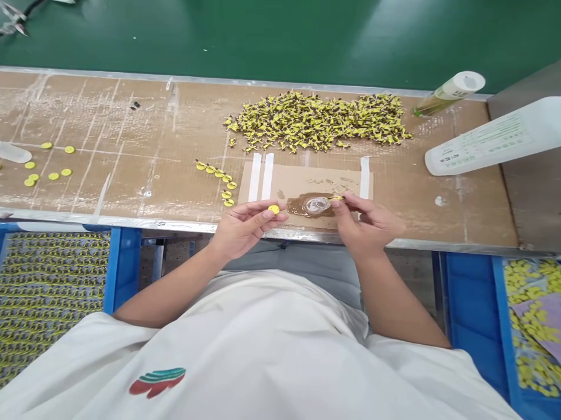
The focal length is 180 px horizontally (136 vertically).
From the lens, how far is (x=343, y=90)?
16.08 inches

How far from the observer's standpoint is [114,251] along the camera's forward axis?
1.214 ft

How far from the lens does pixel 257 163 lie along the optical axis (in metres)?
0.34

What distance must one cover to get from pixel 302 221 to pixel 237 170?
17.4cm

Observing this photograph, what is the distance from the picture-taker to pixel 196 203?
1.028 ft

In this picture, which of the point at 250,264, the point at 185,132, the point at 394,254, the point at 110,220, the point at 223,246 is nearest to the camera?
the point at 223,246

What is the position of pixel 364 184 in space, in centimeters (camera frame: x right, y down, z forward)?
(15.1, -6.3, 37.2)

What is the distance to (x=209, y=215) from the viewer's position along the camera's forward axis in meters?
0.31

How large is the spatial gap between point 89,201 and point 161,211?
0.442 ft

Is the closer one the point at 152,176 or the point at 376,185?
the point at 152,176

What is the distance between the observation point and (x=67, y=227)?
17.51 inches

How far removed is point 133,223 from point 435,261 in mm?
835

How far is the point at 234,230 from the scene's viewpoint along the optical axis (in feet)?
0.82

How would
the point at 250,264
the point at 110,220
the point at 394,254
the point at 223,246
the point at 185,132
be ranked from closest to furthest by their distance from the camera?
the point at 223,246 < the point at 110,220 < the point at 185,132 < the point at 250,264 < the point at 394,254

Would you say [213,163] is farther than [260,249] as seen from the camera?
No

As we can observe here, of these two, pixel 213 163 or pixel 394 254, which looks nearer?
pixel 213 163

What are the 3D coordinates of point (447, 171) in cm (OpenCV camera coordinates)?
(28.3, -8.9, 37.6)

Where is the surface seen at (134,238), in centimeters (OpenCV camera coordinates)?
(-42.3, 10.9, 46.4)

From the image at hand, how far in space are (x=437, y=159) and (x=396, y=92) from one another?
0.22 meters

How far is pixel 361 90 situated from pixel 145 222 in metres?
0.56

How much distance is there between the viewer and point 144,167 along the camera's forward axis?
308 mm

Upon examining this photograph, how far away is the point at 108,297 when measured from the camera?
34.8cm

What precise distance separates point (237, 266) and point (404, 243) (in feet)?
1.08
